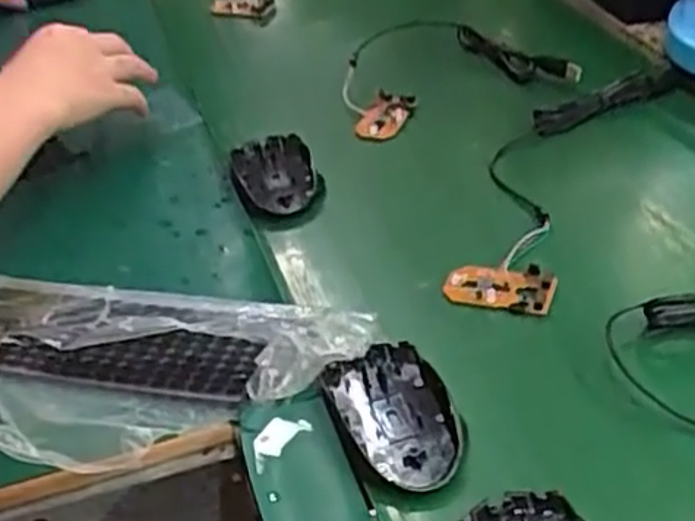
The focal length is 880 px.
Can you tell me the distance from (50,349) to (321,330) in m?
0.171

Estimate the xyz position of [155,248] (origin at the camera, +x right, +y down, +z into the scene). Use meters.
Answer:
(-0.136, -0.005, 0.653)

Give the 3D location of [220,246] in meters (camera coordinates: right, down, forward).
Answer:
(-0.089, -0.006, 0.643)

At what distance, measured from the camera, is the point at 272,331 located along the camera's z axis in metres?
0.524

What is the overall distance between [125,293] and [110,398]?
0.290 ft

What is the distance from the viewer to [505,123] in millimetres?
768

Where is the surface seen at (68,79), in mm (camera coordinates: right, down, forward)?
(-206, -128, 702)

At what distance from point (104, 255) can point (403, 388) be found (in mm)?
255

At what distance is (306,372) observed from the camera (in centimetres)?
50.4

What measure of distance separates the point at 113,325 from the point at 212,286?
7.6 centimetres

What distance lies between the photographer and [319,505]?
441mm

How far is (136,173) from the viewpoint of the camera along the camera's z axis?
745 mm

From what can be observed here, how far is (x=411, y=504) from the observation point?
1.425 ft

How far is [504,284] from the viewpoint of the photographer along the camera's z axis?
567mm

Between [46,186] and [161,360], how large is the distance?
10.10 inches

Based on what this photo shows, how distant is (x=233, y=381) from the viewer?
1.669 ft

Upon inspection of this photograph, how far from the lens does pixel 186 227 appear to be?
668 mm
